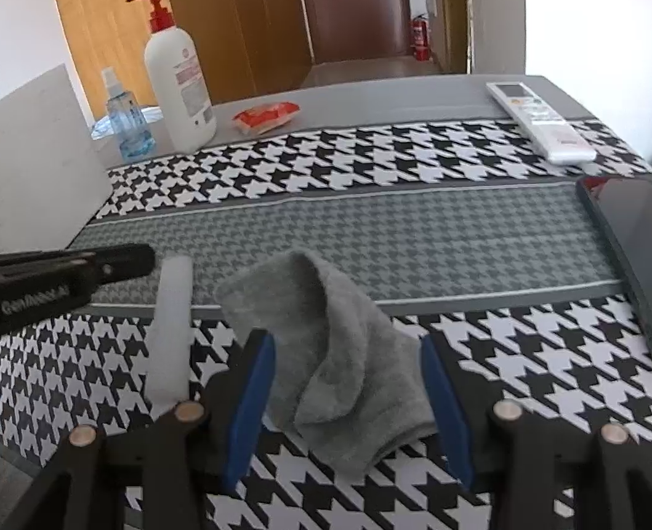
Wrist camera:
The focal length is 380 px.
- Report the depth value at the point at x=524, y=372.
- The point at x=524, y=372 sits about 15.3 centimetres away.
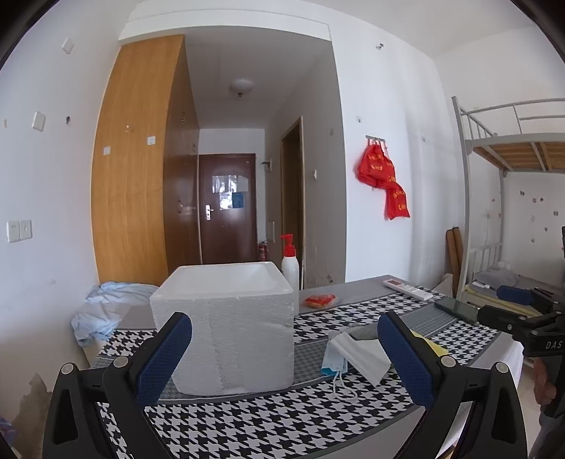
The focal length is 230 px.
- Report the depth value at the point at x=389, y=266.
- The point at x=389, y=266 sits about 175.7 centimetres away.
